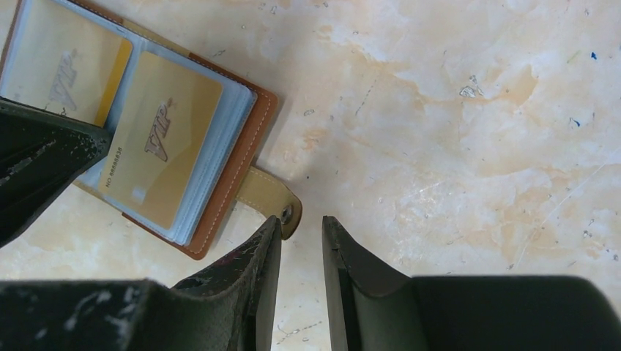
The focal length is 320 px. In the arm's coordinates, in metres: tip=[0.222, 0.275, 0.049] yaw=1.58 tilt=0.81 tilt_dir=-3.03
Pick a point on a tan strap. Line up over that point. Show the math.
Tan strap: at (263, 193)
Going straight down, the gripper lands at: (309, 209)
Offset right in the image ≈ -0.026 m
Offset up in the image ≈ 0.009 m
Image right, in the arm's axes = (cos(yaw), sin(yaw)) = (cos(1.58), sin(1.58)) = (-0.009, 1.000)
Image up, in the arm's axes = (-sin(yaw), cos(yaw)) = (-1.000, -0.009)
Move = offset right * image right + offset up * image up = -0.026 * (-0.009, 1.000) + 0.009 * (-1.000, -0.009) = (-0.009, -0.026) m
Target = tip + move = (0.222, 0.275) + (-0.009, -0.026) = (0.213, 0.249) m
Distance to move = sqrt((-0.009)^2 + (-0.026)^2) = 0.028 m
Lined up before moving (within 0.02 m)? 0.028 >= 0.02, so no
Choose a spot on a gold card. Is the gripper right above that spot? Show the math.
Gold card: at (173, 95)
Going straight down, the gripper lands at: (309, 209)
Offset right in the image ≈ -0.071 m
Offset up in the image ≈ 0.063 m
Image right, in the arm's axes = (cos(yaw), sin(yaw)) = (cos(1.58), sin(1.58)) = (-0.009, 1.000)
Image up, in the arm's axes = (-sin(yaw), cos(yaw)) = (-1.000, -0.009)
Move = offset right * image right + offset up * image up = -0.071 * (-0.009, 1.000) + 0.063 * (-1.000, -0.009) = (-0.062, -0.072) m
Target = tip + move = (0.222, 0.275) + (-0.062, -0.072) = (0.160, 0.203) m
Distance to move = sqrt((-0.062)^2 + (-0.072)^2) = 0.095 m
Lined up (within 0.02 m)? 0.095 >= 0.02, so no
